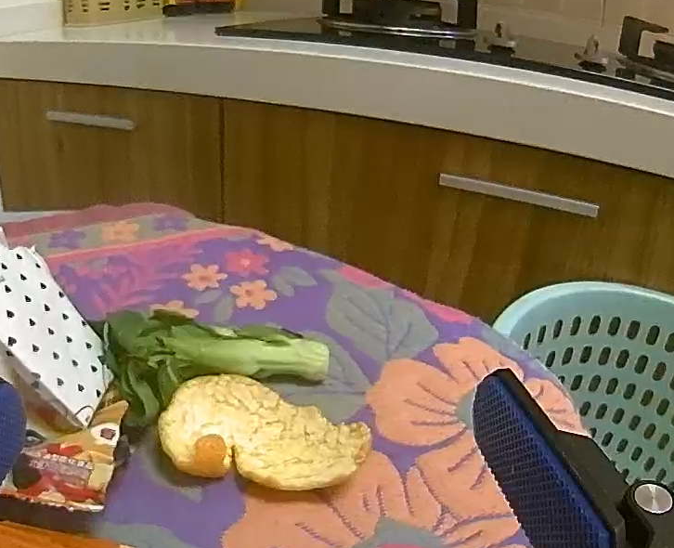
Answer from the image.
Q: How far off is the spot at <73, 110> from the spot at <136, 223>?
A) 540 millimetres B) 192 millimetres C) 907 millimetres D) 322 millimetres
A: D
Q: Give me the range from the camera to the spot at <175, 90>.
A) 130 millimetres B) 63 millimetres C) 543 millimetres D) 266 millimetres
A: C
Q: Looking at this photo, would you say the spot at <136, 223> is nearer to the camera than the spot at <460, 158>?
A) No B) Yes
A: B
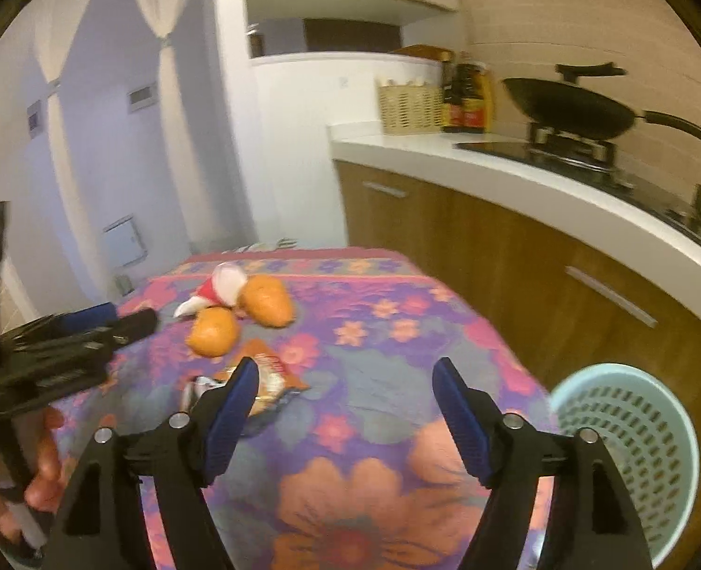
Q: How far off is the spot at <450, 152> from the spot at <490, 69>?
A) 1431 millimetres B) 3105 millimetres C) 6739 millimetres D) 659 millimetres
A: D
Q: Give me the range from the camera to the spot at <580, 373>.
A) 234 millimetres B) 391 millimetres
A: A
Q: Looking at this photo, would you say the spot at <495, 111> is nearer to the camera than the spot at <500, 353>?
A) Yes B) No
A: B
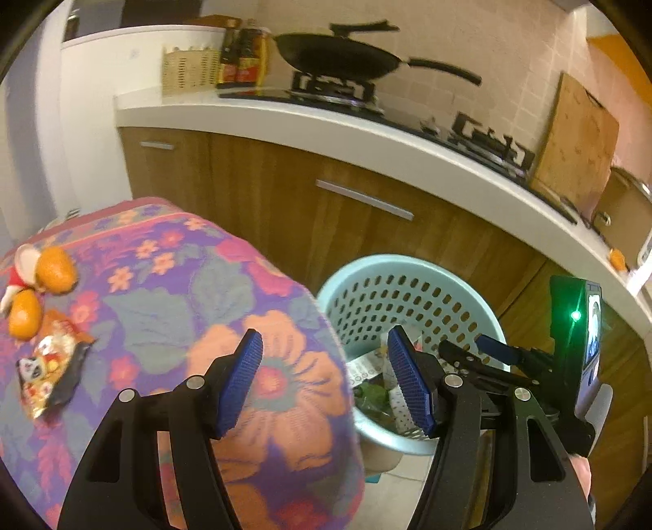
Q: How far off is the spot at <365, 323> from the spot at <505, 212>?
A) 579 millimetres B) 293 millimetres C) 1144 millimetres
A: B
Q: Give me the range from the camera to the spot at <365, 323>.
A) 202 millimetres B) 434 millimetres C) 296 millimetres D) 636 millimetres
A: B
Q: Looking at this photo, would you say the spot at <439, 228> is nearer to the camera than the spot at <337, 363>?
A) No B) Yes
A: A
